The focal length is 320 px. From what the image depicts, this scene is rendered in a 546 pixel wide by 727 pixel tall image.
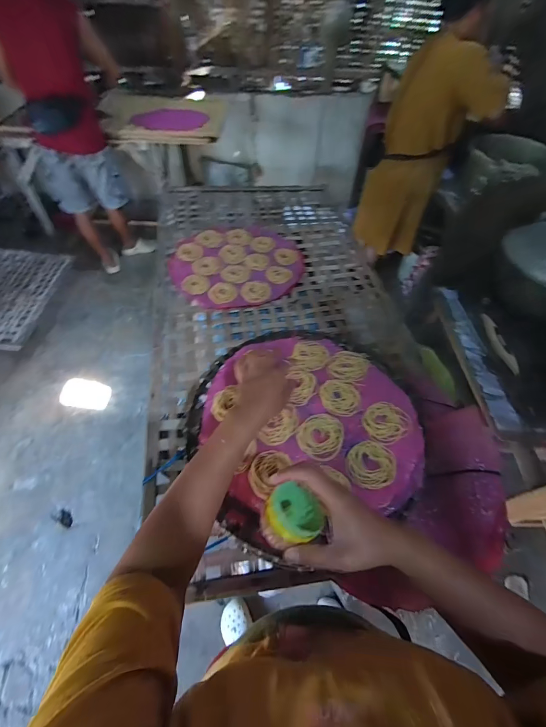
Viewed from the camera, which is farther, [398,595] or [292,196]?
[292,196]

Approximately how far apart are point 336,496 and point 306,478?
0.04 meters

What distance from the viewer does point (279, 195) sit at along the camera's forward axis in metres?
1.18

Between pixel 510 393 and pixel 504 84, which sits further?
pixel 504 84

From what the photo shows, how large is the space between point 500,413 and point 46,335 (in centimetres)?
234.2

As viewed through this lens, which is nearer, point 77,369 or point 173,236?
point 173,236

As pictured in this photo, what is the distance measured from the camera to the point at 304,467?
0.34 metres

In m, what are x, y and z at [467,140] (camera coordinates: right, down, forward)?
(0.951, -1.087, 1.549)

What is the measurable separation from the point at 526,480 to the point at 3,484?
2125 mm

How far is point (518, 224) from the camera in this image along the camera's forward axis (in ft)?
4.66

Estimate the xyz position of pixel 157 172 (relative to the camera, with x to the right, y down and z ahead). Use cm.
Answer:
(-70.9, -117.9, 195.3)

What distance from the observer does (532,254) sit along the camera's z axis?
1141mm

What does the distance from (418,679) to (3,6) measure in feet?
8.14

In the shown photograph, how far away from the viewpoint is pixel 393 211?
1747mm

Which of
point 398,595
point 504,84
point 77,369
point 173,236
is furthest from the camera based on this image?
point 77,369

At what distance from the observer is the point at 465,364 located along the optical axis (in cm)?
132.4

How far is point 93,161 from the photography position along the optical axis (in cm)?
177.8

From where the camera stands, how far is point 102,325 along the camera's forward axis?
6.547ft

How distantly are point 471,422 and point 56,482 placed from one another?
5.460 feet

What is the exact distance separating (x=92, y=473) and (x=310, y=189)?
1.57 metres

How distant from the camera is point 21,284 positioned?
1.66m

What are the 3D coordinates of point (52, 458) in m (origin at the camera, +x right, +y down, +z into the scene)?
(-1.040, 0.449, 1.495)

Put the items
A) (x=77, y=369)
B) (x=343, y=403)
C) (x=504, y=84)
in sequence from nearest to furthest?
(x=343, y=403) < (x=504, y=84) < (x=77, y=369)
